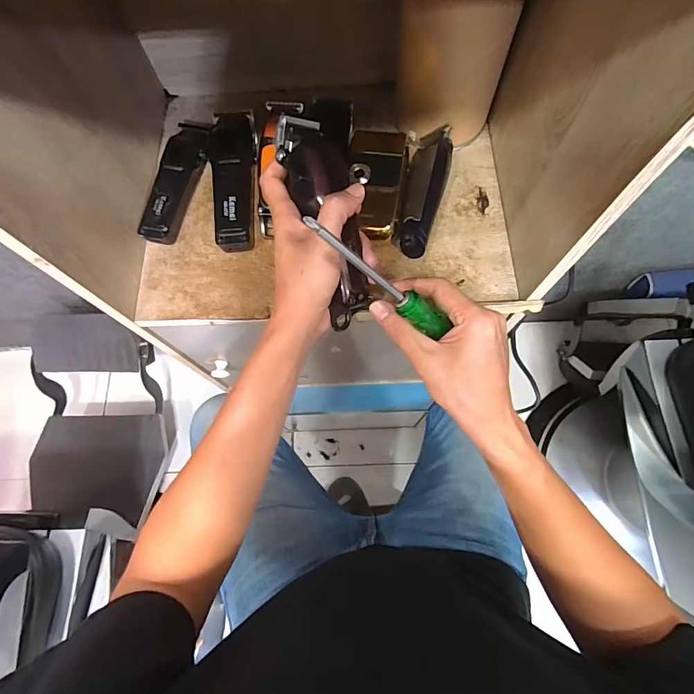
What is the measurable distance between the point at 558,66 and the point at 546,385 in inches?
43.79

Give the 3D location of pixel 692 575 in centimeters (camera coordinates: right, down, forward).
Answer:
(49.2, 32.5, 58.0)

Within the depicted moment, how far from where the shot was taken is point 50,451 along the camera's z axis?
1071 millimetres

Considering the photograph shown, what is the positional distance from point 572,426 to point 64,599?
3.951ft

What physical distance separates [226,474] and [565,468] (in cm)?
107.9

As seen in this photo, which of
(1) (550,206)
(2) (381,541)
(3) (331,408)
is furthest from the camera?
(3) (331,408)

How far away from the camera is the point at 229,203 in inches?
15.65

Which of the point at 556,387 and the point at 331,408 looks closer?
the point at 331,408

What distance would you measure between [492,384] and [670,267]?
36.18 inches

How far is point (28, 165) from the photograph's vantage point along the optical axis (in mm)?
276

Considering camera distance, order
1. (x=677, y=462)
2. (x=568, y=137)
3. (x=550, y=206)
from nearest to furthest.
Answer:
1. (x=568, y=137)
2. (x=550, y=206)
3. (x=677, y=462)

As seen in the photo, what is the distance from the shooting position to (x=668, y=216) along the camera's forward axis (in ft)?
2.51

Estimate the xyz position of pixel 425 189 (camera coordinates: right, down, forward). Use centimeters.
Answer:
(7.6, -15.3, 39.5)

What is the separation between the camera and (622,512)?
1020mm

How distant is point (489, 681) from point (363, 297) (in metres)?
0.28

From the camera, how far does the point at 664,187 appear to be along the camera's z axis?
26.59 inches

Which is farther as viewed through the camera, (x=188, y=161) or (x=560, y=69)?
(x=188, y=161)

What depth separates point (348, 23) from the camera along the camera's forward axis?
0.42 m

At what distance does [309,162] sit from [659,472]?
0.75m

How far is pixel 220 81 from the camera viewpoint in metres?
0.46

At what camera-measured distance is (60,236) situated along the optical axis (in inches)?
11.96

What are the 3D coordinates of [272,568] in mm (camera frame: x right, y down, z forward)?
(-103, 307, 562)

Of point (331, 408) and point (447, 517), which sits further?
point (331, 408)
